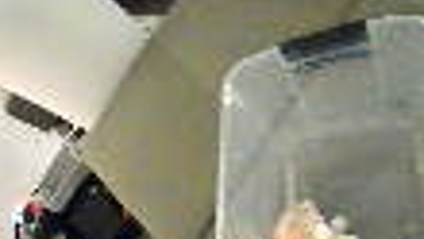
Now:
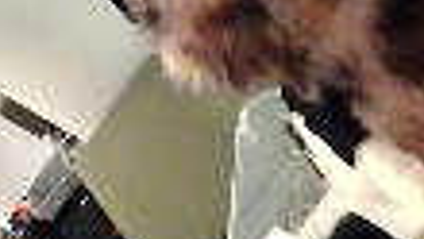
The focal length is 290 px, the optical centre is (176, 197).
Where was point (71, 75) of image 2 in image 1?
[72, 67]
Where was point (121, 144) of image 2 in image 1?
[125, 130]
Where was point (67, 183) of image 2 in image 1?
[77, 173]
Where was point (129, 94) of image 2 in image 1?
[129, 82]
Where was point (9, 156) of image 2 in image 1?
[20, 156]
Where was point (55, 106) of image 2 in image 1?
[60, 98]
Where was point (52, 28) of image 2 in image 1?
[50, 24]
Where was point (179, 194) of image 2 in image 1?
[179, 170]
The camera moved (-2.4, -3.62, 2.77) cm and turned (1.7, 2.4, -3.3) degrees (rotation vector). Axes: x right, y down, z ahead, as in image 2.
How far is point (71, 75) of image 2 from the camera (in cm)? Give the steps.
Same point in image 1: (72, 67)
Lens distortion: too large to triangulate
Depth ~ 93.4 cm
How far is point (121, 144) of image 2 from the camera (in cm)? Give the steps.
Same point in image 1: (125, 130)
Lens distortion: small
Without the rotation = (125, 130) rotated by (-1.7, -2.4, 3.3) degrees = (116, 135)
Shift in y = 135 - 144 = -9 px, too small to triangulate
Depth ~ 81.4 cm
